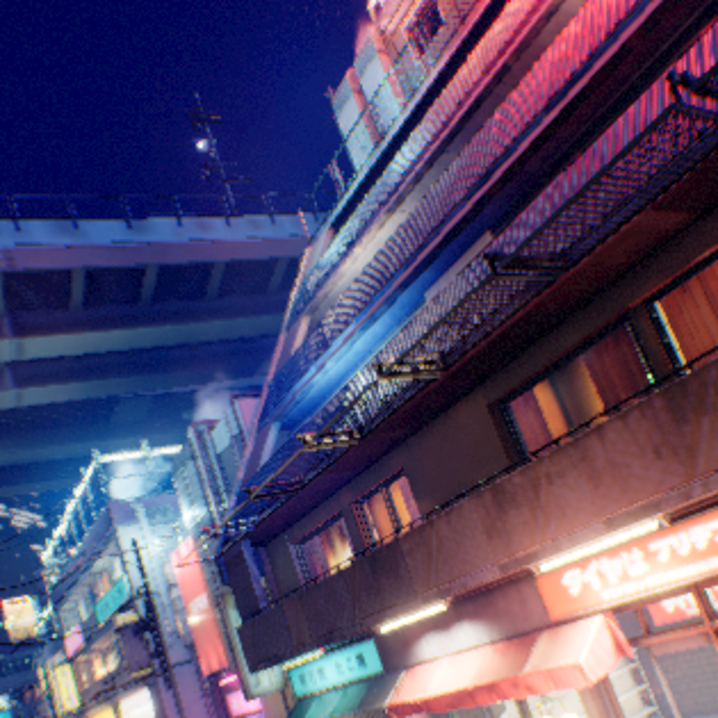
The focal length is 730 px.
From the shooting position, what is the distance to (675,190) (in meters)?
8.24

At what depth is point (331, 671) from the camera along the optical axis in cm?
1584

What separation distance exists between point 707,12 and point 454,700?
1086 cm

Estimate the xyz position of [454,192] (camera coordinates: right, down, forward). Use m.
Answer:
(1.75, -2.89, 14.11)

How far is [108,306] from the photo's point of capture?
38829 millimetres

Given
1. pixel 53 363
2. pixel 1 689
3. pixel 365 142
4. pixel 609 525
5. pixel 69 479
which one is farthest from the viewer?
pixel 1 689

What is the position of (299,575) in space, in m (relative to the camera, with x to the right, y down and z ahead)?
(-1.48, 5.43, 17.48)

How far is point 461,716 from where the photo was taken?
13.5 meters

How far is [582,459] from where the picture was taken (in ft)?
29.1

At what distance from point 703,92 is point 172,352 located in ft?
135

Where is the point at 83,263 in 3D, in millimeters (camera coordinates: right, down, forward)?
(-12852, -4122, 35536)

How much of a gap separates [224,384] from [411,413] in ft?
148

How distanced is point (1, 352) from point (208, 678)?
766 inches

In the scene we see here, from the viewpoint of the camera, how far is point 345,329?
1677 cm

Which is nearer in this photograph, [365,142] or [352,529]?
[352,529]

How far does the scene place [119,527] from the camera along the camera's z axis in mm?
28834

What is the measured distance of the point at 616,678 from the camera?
52.0ft

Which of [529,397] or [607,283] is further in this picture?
[529,397]

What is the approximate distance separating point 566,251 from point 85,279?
31.2 meters

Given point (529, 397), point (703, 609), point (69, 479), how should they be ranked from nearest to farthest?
point (703, 609) < point (529, 397) < point (69, 479)

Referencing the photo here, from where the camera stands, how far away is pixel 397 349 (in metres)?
13.1

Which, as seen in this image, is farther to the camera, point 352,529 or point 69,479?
point 69,479

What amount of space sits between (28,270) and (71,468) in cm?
2822
